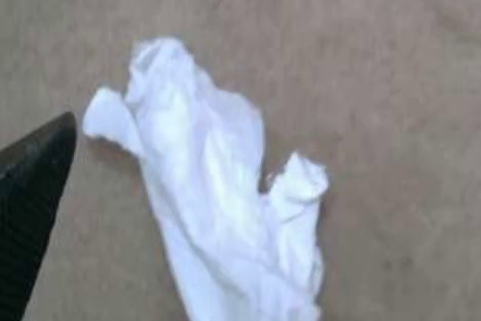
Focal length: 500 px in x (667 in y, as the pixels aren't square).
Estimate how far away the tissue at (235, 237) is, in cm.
22.1
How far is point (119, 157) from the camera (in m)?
0.238
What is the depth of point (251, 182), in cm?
23.6
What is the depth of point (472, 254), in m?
0.244
